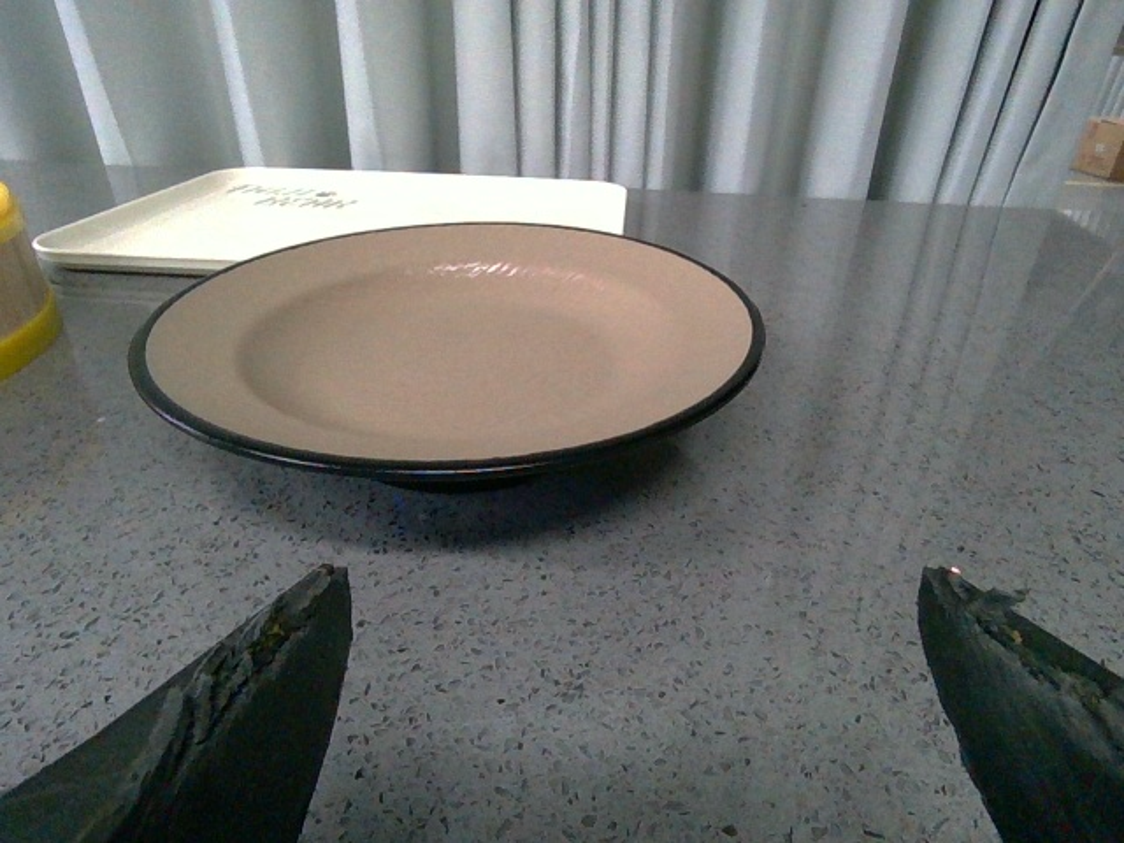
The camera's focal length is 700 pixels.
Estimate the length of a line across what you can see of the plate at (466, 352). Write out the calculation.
Real size ≈ 20.2 cm
Opposite edges: (133, 378), (763, 332)
Size in pixels = √((763 - 133)² + (378 - 332)²) = 632 px
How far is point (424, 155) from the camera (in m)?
0.70
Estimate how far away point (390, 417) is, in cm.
25.3
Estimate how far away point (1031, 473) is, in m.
0.26
